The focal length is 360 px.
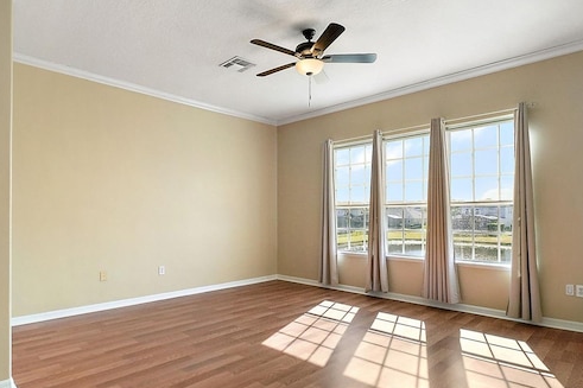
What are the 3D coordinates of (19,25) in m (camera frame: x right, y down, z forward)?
(-2.57, -1.59, 3.51)

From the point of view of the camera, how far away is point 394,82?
5.09m

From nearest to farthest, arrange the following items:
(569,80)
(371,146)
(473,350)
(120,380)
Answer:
(120,380) < (473,350) < (569,80) < (371,146)

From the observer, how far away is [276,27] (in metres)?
3.58

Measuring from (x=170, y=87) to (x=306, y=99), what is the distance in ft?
6.66

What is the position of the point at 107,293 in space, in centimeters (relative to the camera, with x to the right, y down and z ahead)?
(-243, 132, 471)

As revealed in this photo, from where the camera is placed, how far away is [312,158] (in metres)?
6.51

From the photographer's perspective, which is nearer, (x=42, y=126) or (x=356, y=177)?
(x=42, y=126)

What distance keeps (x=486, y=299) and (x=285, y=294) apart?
274 cm

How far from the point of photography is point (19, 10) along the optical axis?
128 inches

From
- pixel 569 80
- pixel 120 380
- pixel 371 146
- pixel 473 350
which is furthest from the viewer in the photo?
pixel 371 146

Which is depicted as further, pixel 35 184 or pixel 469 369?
pixel 35 184

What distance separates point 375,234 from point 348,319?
159 centimetres

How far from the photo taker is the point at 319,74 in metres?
4.06

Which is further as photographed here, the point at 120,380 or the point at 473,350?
the point at 473,350

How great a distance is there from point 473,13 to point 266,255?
489cm

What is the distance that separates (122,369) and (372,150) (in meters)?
4.35

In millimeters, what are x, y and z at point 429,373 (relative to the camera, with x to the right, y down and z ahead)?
(1076, 1402, 2785)

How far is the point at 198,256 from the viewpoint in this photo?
5764 millimetres

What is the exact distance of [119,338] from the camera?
11.6 feet

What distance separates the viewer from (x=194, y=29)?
3.58 meters

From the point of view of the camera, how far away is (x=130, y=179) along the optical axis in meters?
5.04

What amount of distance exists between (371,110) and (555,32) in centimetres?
247
